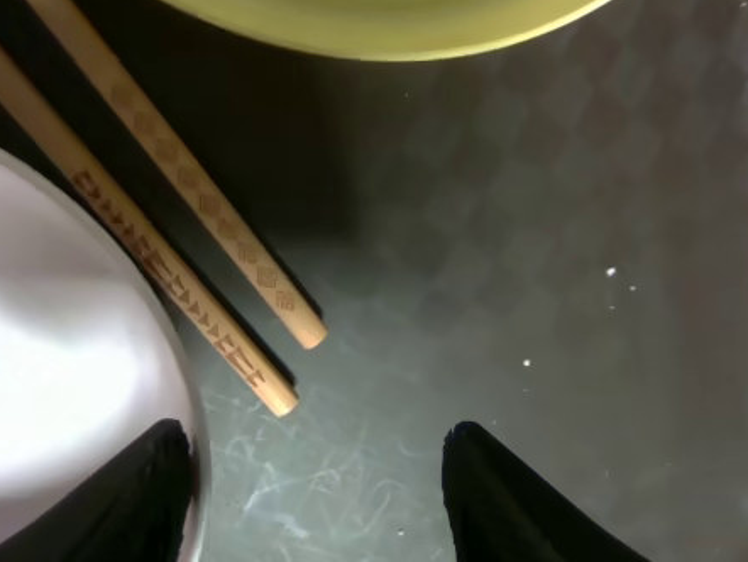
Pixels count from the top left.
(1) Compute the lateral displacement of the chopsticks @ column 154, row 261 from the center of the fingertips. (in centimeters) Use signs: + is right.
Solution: -3.4
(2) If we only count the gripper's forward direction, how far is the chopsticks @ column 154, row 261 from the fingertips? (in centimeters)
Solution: 3.9
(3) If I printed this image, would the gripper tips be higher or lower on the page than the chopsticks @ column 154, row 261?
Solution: lower
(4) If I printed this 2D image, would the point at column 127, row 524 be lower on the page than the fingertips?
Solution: yes
